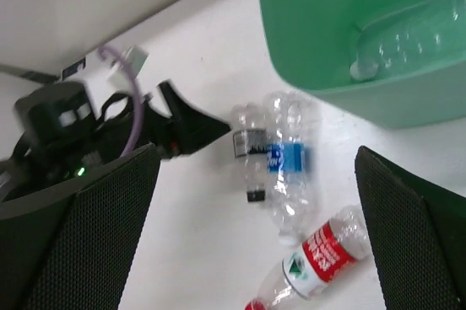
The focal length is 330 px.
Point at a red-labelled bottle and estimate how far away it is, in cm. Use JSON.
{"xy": [340, 244], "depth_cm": 41.0}
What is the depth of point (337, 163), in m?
0.494
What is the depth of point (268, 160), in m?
0.494
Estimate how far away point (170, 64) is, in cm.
71.6
